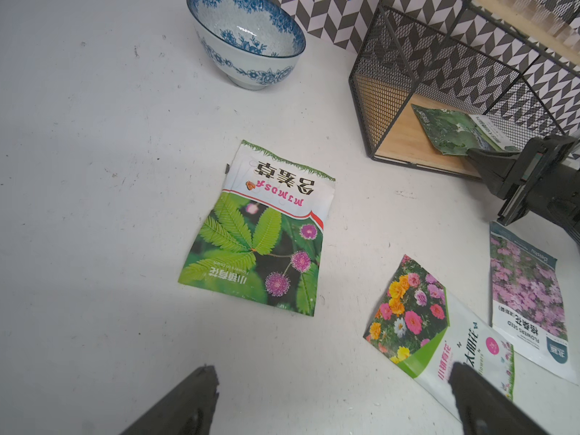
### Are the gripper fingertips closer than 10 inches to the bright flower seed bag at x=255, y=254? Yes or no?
Yes

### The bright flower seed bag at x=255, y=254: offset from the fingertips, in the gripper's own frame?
Left 2.0 inches; down 1.0 inches; forward 4.4 inches

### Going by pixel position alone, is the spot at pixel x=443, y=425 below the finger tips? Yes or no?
Yes

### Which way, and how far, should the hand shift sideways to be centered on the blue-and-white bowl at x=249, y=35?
Left 3.2 inches

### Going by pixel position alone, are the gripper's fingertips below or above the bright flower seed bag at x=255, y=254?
Below

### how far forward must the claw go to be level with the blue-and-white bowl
12.0 inches

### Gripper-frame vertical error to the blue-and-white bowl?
Up 5.9 inches

